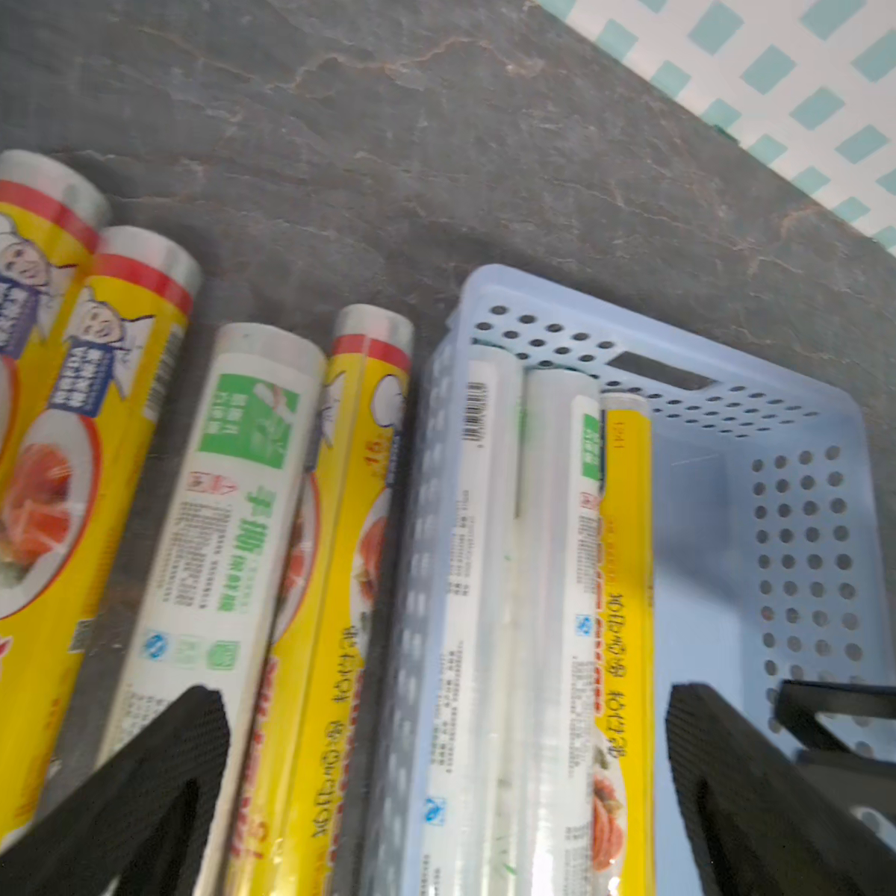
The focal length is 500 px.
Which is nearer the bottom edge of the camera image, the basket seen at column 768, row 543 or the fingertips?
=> the fingertips
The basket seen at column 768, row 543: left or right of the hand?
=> right
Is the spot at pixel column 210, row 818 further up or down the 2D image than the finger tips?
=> down
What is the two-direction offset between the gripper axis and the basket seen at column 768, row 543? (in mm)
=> 209 to the right, 112 down
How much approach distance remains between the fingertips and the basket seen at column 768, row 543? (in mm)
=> 192
